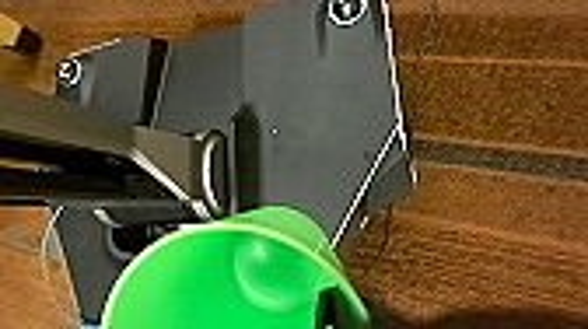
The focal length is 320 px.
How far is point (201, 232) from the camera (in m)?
0.136
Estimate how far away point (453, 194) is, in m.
0.650
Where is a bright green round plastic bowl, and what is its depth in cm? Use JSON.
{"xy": [236, 271], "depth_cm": 17.9}
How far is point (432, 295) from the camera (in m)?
0.640
